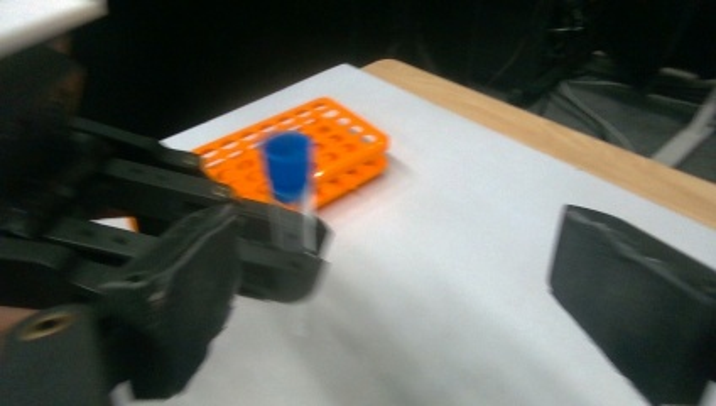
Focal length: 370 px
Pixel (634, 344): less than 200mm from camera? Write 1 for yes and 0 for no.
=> 1
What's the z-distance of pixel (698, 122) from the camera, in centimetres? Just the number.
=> 132.8
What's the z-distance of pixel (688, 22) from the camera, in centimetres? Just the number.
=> 120.6
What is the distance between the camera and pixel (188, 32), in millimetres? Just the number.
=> 925
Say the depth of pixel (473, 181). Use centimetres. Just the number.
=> 38.2
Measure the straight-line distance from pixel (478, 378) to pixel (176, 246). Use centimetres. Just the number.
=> 23.7
